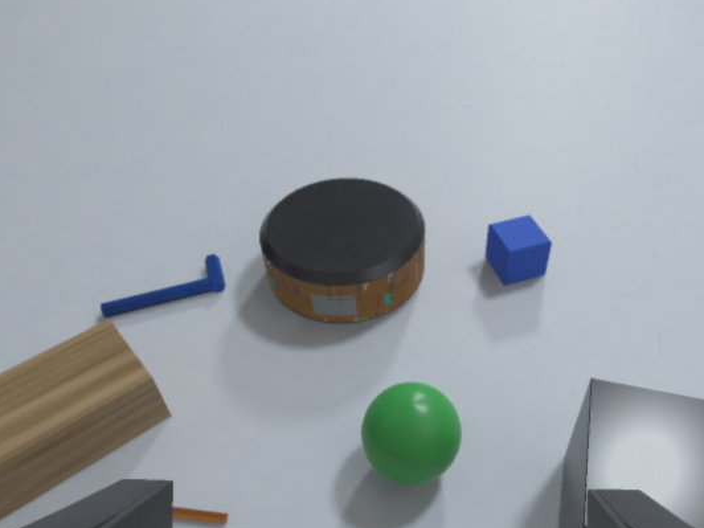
Q1. left/right + up/down from the gripper's centerline to the block located at (69, 413)
Measure in meters. No need to be exact.
A1. Left: 0.13 m and up: 0.00 m.

Q2. left/right + up/down from the gripper's centerline to the can
Measure in meters. No need to be exact.
A2. Left: 0.03 m and up: 0.07 m.

Q3. left/right + up/down from the gripper's centerline to the hex key
Measure in meters. No need to be exact.
A3. Left: 0.12 m and up: 0.05 m.

